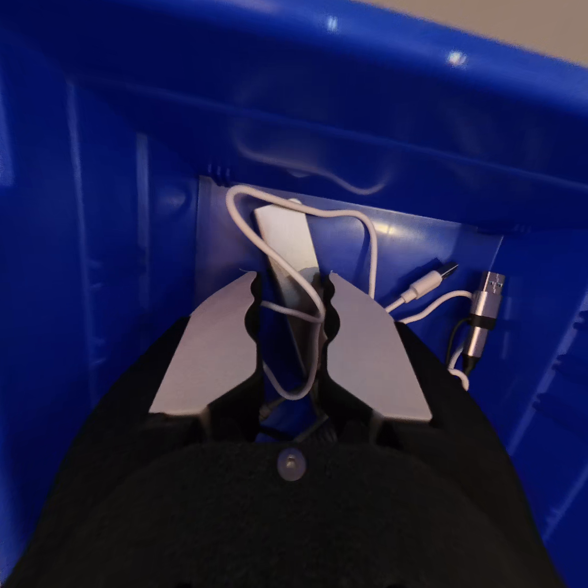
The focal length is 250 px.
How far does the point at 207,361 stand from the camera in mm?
75

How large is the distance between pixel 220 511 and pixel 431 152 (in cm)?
9.4

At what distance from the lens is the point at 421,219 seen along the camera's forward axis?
146 millimetres

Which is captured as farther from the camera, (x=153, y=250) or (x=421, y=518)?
(x=153, y=250)

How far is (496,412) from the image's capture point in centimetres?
14.8

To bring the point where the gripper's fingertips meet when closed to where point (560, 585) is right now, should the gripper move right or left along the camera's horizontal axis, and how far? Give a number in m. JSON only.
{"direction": "right", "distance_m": 0.044}

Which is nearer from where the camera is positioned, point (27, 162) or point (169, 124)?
point (27, 162)

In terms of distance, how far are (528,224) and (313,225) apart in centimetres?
10.8

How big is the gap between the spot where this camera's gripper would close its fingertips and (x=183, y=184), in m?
0.071

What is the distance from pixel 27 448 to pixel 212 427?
42mm

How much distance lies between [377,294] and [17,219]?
0.504 ft

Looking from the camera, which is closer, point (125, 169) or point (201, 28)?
point (201, 28)

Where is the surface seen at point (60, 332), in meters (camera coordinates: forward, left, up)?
(0.061, 0.057, -0.010)

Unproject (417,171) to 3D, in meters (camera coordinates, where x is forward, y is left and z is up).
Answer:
(0.080, -0.040, 0.040)

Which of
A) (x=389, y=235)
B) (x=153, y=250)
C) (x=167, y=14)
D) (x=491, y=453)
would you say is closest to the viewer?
(x=167, y=14)

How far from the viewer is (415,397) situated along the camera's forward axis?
0.219ft

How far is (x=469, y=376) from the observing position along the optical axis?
155 millimetres

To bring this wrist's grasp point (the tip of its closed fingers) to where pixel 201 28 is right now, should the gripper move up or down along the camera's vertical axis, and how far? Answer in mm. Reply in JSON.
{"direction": "up", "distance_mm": 30}

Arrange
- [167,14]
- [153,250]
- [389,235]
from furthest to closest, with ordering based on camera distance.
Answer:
[389,235], [153,250], [167,14]

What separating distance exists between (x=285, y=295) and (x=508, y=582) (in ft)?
0.384

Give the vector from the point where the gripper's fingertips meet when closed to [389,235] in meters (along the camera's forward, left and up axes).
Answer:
(0.003, -0.058, 0.025)

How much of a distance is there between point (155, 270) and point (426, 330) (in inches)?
6.50

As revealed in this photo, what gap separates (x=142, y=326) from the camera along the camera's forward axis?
3.78 inches

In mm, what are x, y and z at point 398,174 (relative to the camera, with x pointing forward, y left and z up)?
(86, -36, 41)

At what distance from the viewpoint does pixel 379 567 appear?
38 mm

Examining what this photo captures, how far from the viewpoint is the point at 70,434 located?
69 millimetres

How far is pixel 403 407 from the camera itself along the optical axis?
0.064 meters
